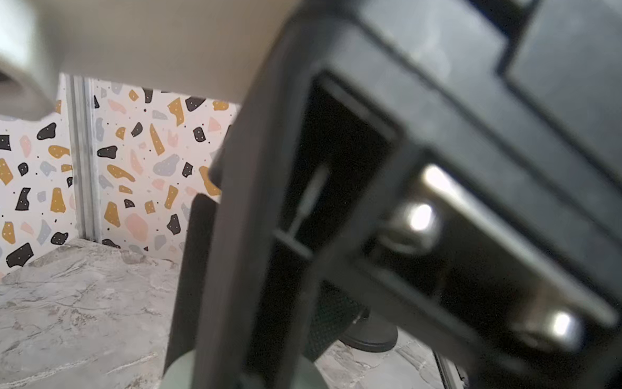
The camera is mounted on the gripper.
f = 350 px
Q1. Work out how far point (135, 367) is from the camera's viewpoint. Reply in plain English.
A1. Along the camera's viewing axis, point (135, 367) is 15.5 in out.

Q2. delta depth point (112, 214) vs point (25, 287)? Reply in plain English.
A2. Subtracting the depth of point (25, 287) from that of point (112, 214) gives 9.7 in.

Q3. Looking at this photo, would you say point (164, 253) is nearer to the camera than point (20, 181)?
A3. No

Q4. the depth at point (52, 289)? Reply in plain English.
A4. Point (52, 289) appears at a camera distance of 19.6 in.

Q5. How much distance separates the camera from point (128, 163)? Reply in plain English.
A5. Point (128, 163) sits 27.7 in from the camera.

